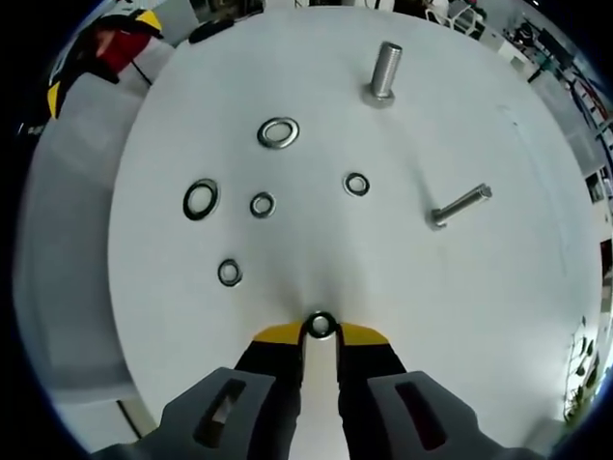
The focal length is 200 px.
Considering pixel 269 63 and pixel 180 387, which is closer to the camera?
pixel 180 387

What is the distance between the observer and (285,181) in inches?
5.52

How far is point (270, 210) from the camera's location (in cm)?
13.5

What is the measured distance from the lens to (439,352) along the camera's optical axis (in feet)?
0.339

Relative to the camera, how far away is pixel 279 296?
12.1cm

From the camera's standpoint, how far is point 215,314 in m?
0.120

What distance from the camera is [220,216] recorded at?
0.447ft

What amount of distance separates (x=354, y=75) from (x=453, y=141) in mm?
122

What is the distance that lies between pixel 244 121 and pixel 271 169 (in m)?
0.062

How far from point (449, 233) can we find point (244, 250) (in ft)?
0.476

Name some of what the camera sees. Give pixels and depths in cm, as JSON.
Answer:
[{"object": "small washer", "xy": [320, 325], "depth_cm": 11.5}, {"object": "small bolt", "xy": [460, 204], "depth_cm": 9.4}, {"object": "large bolt", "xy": [383, 70], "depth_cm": 12.0}]

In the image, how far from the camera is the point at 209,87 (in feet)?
0.590

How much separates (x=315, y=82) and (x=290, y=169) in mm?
110

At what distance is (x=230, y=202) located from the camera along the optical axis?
13.9 cm

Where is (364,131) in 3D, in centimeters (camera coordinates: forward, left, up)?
(14.8, -4.6, 8.0)

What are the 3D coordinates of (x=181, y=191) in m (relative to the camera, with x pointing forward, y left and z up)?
(0.145, 0.103, 0.032)

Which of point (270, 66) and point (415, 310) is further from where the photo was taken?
point (270, 66)
